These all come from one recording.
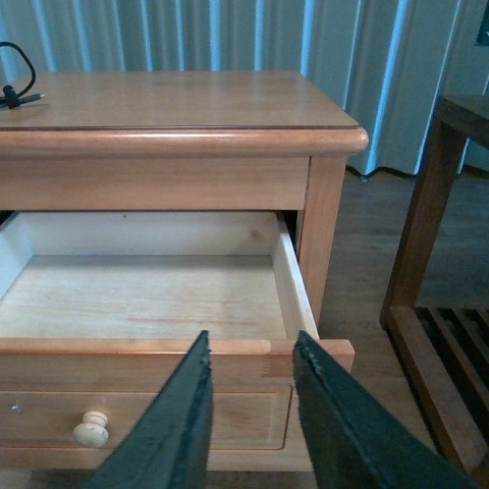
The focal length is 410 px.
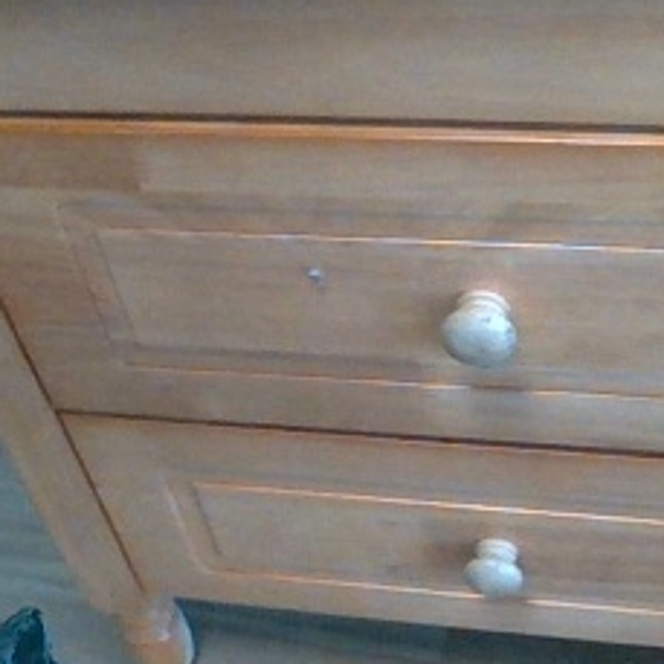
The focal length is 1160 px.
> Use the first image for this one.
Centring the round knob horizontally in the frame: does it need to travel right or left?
right
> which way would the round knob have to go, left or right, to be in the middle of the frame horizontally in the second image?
left
